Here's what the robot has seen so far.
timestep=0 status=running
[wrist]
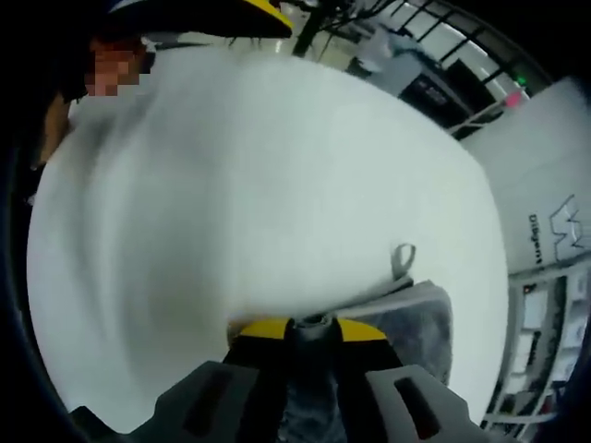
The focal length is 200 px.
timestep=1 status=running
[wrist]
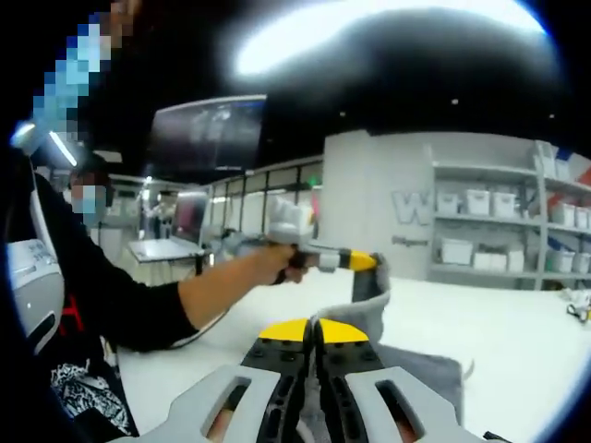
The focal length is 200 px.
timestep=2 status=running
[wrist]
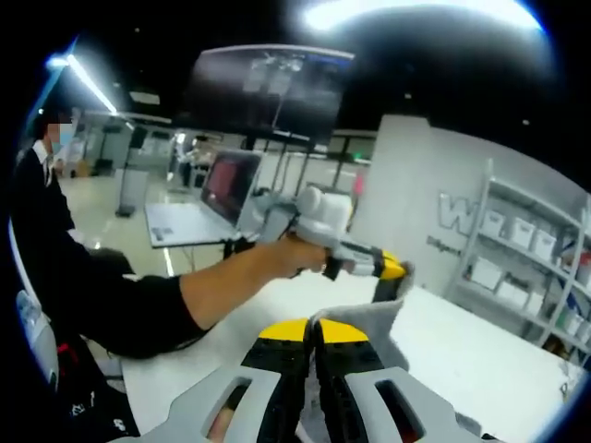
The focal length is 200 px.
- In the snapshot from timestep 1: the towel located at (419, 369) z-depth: 247 mm
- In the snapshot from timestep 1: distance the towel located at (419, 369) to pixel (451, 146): 3009 mm
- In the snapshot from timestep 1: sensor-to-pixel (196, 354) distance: 264 mm
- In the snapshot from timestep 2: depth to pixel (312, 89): 454 mm
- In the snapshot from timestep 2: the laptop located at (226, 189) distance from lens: 586 mm
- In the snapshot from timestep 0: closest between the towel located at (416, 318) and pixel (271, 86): the towel located at (416, 318)
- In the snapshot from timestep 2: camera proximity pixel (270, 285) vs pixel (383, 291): pixel (383, 291)
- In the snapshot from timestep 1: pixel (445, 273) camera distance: 2061 mm
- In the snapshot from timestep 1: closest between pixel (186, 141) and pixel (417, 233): pixel (186, 141)
